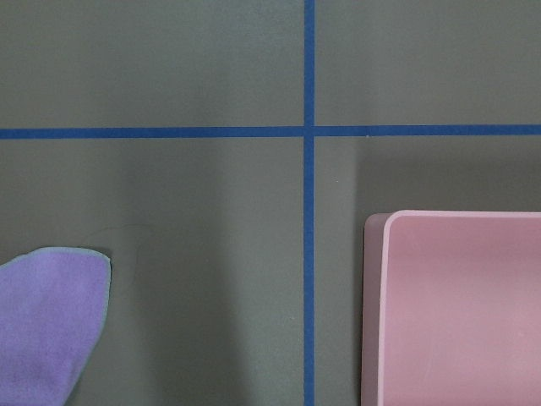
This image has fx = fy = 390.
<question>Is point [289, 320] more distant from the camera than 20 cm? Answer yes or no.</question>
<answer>Yes</answer>
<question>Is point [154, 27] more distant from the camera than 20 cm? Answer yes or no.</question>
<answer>Yes</answer>
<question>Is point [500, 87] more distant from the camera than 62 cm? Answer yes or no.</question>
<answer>No</answer>
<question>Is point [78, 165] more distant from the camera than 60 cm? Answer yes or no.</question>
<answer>No</answer>
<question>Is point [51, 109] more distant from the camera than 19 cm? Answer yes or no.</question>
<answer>Yes</answer>
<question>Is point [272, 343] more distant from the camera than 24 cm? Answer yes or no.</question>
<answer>Yes</answer>
